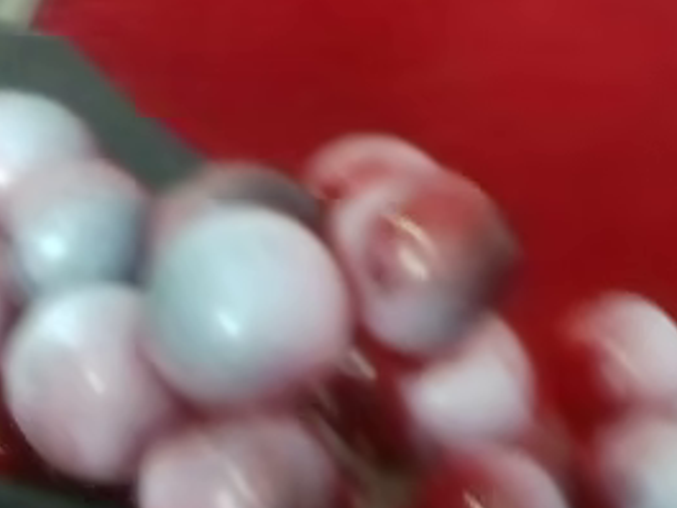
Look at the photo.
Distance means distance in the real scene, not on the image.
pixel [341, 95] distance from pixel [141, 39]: 96mm
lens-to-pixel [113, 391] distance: 174mm
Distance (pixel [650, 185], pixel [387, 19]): 134mm
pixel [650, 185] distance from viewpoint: 532mm
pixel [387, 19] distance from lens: 608mm
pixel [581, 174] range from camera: 544mm
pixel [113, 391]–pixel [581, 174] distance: 388mm
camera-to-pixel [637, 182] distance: 534mm
